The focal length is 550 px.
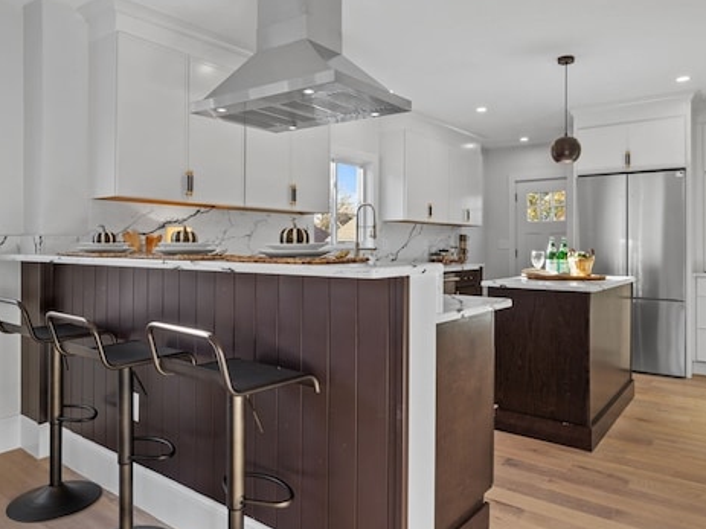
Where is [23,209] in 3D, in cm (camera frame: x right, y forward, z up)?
(-188, 312, 31)

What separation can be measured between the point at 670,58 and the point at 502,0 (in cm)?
170

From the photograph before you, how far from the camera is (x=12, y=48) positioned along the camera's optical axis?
308 cm

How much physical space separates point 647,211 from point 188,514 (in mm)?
4673

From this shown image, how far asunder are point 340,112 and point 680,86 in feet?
10.7

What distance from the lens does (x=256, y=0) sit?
2.97 metres

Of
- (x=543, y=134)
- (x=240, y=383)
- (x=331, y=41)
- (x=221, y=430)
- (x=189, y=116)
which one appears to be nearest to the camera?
(x=240, y=383)

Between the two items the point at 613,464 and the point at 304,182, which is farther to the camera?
the point at 304,182

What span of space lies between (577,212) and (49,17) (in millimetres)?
4666

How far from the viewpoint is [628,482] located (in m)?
2.71

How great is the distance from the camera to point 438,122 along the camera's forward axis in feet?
19.5

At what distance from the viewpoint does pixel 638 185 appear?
5127 mm

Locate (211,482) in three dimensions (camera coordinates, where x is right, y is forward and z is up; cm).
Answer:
(-55, 213, -84)

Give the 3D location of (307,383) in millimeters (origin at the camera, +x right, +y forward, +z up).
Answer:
(-143, 1715, -369)

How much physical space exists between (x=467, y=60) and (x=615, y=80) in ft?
4.45

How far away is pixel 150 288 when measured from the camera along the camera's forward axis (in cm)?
240

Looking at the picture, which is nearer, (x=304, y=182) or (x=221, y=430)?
(x=221, y=430)

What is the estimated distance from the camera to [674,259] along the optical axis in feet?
16.3

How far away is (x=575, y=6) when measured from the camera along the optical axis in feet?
10.1

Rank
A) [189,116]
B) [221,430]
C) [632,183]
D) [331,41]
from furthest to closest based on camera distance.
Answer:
[632,183] → [189,116] → [331,41] → [221,430]

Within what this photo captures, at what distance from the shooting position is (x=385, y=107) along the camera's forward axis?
286cm

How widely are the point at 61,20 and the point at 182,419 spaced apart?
237 cm

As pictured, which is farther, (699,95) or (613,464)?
(699,95)
